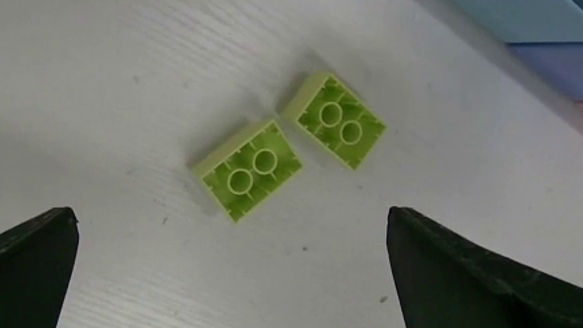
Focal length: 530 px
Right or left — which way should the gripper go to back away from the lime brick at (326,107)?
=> Left
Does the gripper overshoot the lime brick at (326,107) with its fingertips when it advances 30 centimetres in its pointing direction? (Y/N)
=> Y
